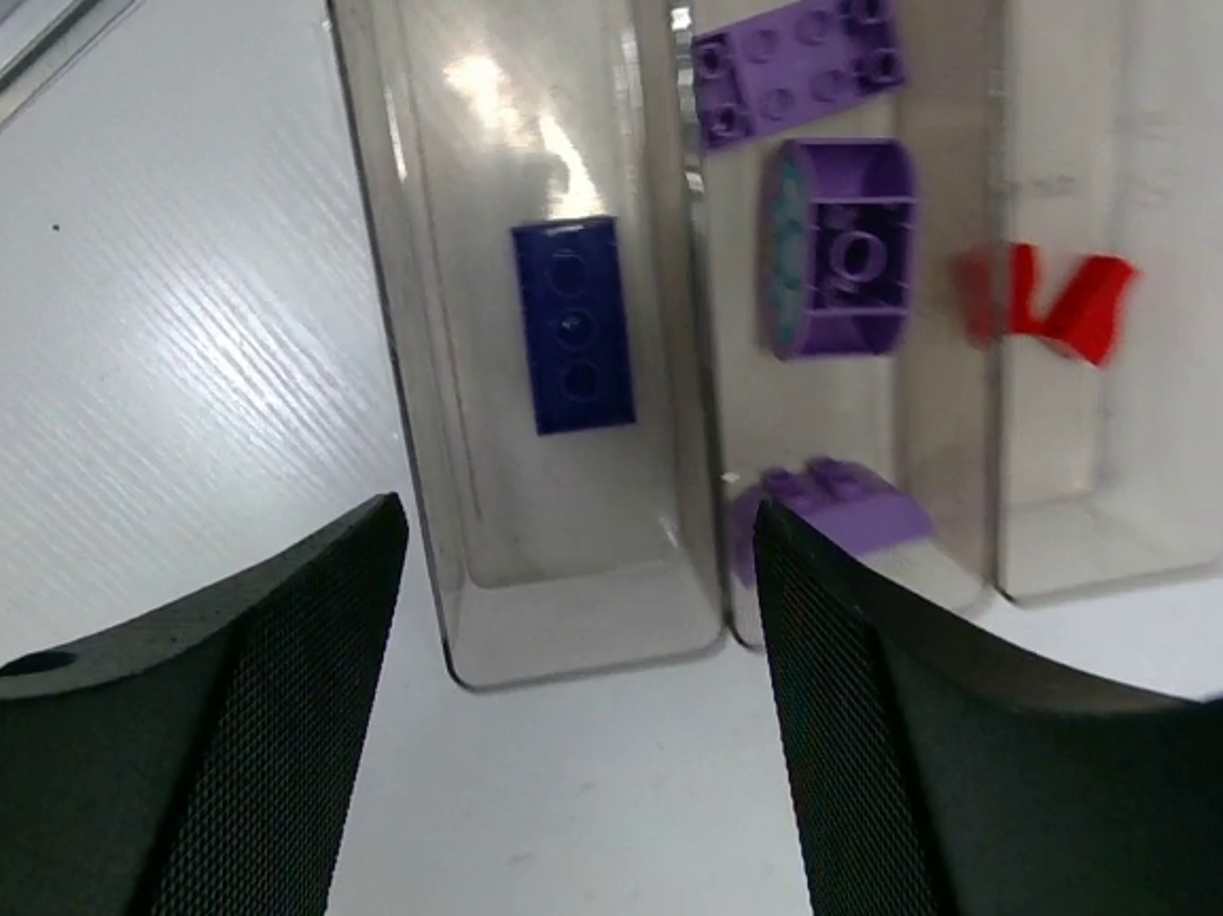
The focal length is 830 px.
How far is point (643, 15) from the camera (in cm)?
24.1
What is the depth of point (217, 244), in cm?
24.2
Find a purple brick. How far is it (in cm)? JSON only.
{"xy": [804, 62], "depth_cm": 23.2}
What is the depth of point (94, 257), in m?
0.24
